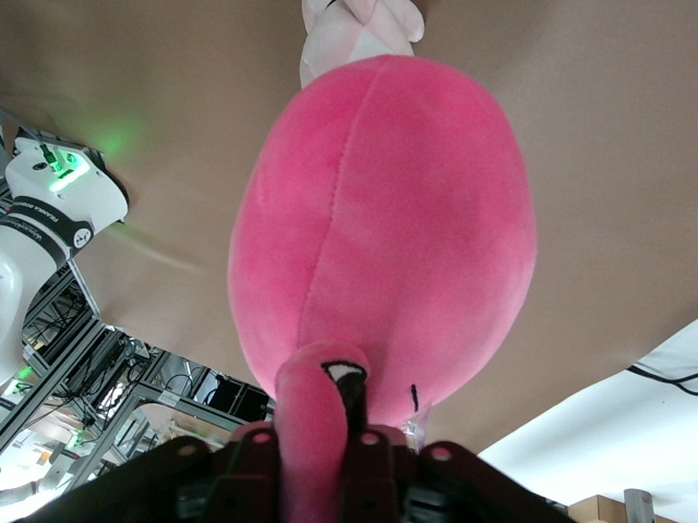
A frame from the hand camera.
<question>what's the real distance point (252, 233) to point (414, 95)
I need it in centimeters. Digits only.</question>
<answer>8.3</answer>
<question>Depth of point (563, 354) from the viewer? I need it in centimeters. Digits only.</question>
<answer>75.9</answer>
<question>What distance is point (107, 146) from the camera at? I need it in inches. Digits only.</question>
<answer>28.5</answer>
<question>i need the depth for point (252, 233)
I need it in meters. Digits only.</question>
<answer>0.165</answer>
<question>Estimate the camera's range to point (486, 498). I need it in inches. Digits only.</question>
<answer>3.7</answer>
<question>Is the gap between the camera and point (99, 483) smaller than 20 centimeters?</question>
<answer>yes</answer>
